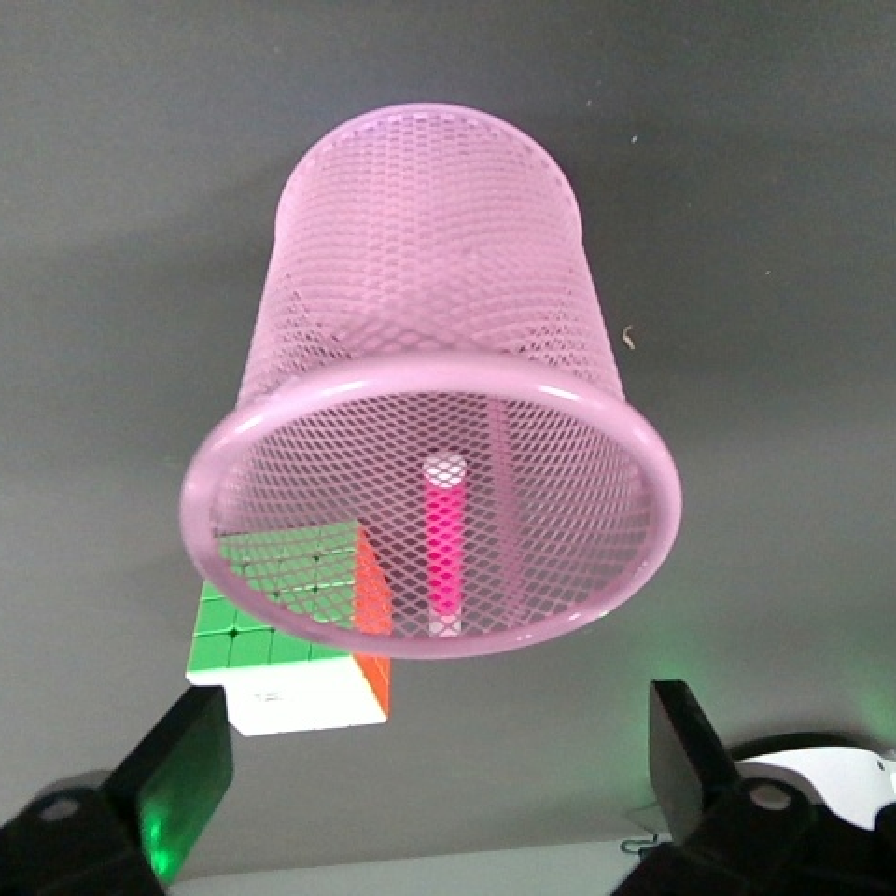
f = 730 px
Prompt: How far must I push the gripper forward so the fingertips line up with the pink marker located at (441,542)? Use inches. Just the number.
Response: 0.7

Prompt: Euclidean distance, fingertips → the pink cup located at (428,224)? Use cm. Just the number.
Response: 10.9

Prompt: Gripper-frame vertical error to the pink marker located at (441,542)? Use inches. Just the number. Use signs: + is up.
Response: 1.6

